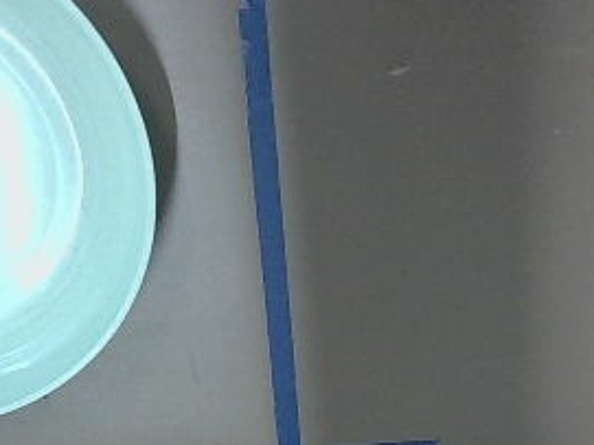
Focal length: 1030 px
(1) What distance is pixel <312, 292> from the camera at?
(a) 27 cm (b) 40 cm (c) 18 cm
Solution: b
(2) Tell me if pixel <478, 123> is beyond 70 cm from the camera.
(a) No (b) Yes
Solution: a
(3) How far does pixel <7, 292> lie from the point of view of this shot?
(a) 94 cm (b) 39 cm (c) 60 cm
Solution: b
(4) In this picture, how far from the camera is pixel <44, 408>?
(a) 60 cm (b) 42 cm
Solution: b
